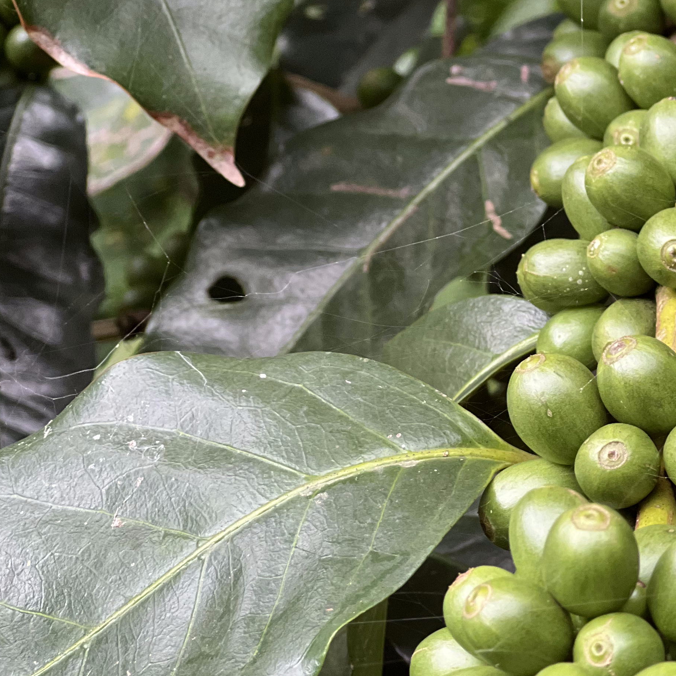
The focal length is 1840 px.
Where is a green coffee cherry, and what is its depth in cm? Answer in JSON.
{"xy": [506, 620], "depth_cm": 21.5}
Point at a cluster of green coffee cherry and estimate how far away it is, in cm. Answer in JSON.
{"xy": [630, 414], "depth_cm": 24.3}
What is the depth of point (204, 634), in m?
0.240
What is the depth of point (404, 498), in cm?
25.2
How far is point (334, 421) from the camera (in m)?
0.258
